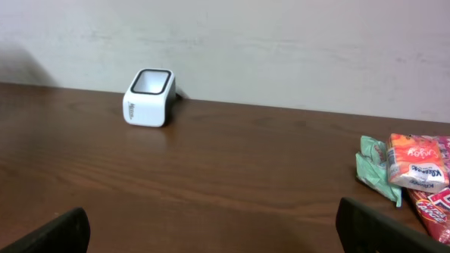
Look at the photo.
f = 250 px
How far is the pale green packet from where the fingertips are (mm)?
381
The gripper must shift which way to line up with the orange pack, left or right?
right
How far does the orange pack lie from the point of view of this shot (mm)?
306
